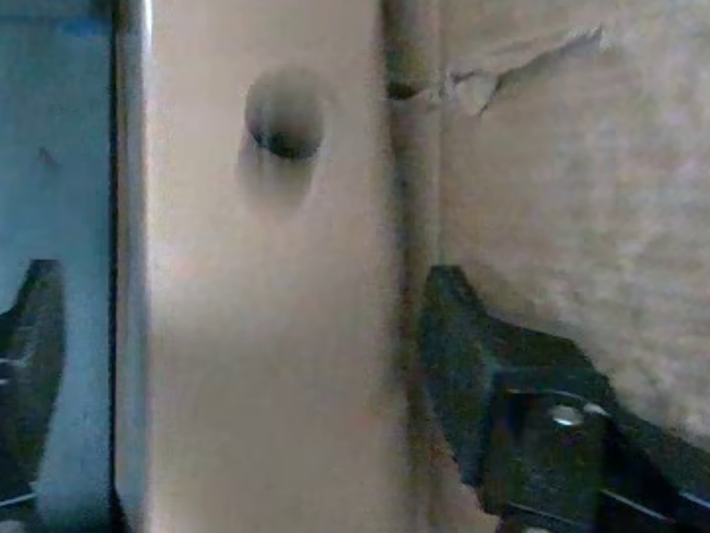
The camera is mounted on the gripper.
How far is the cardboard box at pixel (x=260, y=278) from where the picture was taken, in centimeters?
~15.7cm

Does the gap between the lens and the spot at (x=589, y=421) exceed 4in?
yes

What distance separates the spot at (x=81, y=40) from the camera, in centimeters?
~27.1cm

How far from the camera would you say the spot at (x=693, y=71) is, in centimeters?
~12.3cm

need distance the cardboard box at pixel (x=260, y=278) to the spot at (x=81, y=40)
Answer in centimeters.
~15.5cm

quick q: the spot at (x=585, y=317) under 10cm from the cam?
no

